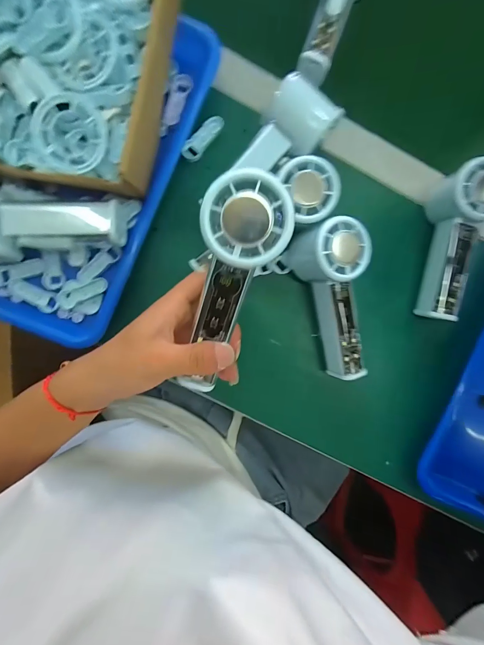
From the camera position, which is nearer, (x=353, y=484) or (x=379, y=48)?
(x=379, y=48)

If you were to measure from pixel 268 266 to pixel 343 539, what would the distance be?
991mm

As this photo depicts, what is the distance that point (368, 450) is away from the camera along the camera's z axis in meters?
0.365

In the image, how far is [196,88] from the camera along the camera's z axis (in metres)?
0.309

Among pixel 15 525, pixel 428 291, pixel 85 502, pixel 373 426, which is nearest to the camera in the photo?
pixel 15 525

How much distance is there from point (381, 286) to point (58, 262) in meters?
0.361

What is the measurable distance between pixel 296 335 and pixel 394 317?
0.390ft

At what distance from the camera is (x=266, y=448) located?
16.31 inches

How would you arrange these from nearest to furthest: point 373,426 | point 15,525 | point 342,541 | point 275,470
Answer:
point 15,525 < point 373,426 < point 275,470 < point 342,541

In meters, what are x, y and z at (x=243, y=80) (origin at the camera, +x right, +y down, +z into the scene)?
(0.002, -0.272, 0.348)

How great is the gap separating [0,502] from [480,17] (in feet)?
2.428

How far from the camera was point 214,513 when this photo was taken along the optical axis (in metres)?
0.259

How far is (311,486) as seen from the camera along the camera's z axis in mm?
442

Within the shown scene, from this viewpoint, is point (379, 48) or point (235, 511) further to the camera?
point (379, 48)

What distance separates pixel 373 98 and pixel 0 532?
72.5cm

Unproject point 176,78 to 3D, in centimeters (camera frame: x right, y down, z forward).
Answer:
(-6.7, -24.9, 31.5)

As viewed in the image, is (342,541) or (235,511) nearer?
(235,511)

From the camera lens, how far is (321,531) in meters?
0.973

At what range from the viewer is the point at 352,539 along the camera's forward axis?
935mm

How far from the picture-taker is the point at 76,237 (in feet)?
0.941

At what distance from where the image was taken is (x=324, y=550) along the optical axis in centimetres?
26.5

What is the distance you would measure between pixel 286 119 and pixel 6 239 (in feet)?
0.910

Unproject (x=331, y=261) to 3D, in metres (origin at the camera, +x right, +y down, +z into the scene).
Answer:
(0.080, -0.055, 0.276)
